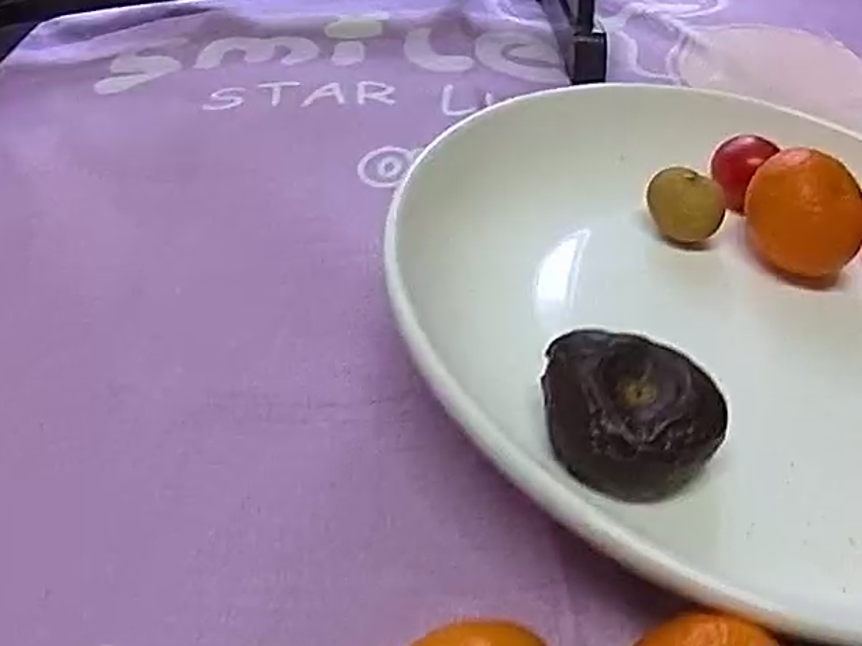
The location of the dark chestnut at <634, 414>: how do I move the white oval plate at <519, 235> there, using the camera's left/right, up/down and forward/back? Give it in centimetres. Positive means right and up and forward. +1.9, -6.3, -8.0
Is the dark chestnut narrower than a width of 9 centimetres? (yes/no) yes
